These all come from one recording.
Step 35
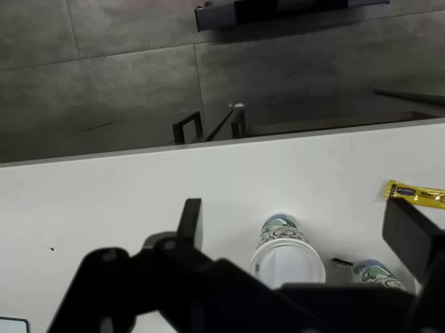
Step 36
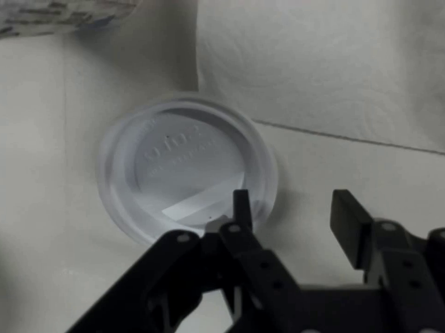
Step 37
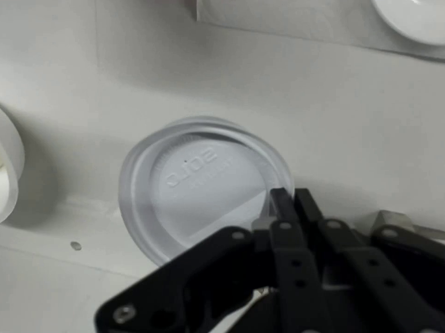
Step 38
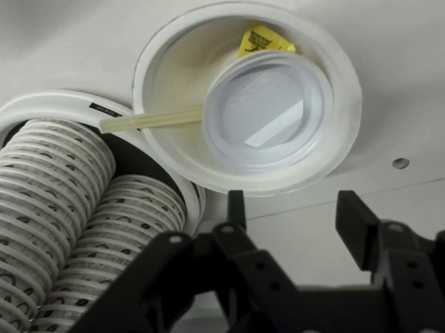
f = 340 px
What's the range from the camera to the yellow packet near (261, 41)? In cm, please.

23.2

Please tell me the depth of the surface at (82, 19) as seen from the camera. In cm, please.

25.9

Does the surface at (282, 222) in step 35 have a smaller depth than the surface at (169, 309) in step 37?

No.

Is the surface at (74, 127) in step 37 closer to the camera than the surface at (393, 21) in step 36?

No.

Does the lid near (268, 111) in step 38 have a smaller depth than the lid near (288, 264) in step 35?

Yes.

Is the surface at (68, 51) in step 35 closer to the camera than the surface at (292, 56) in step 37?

No.

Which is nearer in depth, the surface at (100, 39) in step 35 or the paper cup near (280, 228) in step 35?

paper cup near (280, 228) in step 35

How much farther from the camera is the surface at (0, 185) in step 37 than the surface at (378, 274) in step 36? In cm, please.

26.4

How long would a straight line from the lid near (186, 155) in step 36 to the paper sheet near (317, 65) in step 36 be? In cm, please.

8.0

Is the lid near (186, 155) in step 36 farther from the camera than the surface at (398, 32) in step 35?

No.

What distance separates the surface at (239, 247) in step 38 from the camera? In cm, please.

11.3

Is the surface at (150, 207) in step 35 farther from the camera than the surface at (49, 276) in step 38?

Yes.

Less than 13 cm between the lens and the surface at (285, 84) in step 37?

No.

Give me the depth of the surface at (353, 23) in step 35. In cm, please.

121.0

